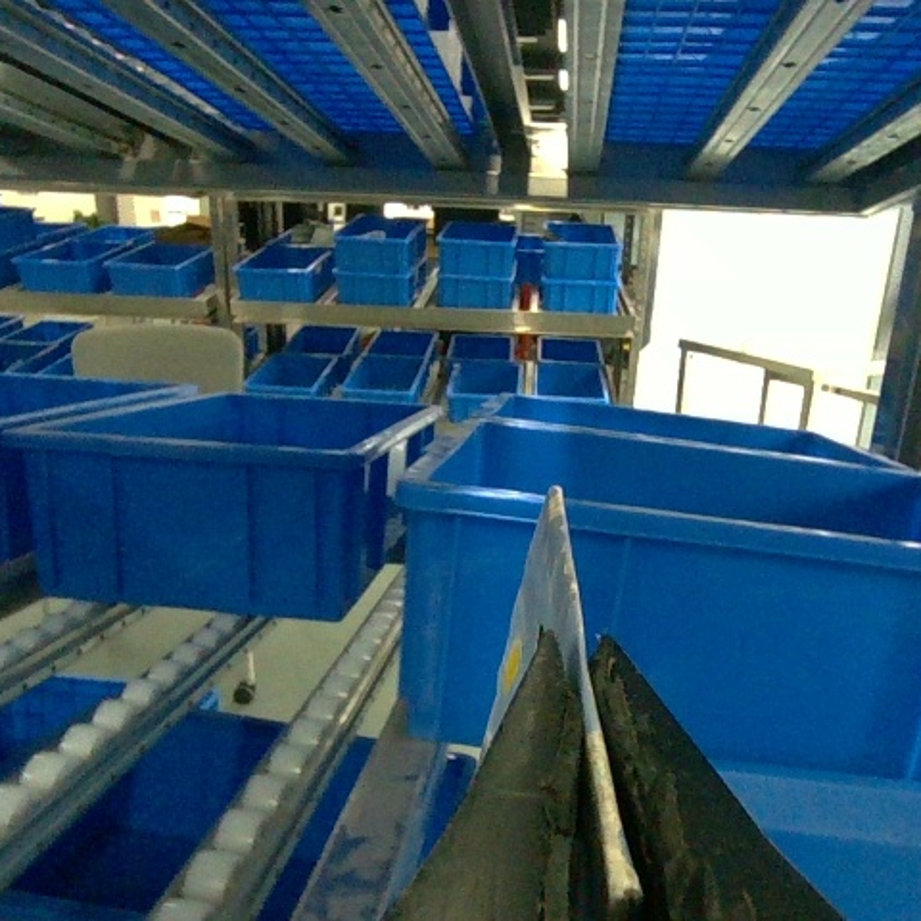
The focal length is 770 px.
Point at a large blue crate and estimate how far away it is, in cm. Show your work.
Pixel: (294, 547)
Edges: (30, 488), (389, 514)
Apparent size = sqrt((389 - 30)**2 + (514 - 488)**2) = 360 px
Real size ~ 34.2 cm
Distance from the camera = focal length * real size / apparent size = 770 * 34.2 / 360 = 73.2 cm
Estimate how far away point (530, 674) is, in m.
0.085
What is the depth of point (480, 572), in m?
0.462
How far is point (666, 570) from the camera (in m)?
0.453
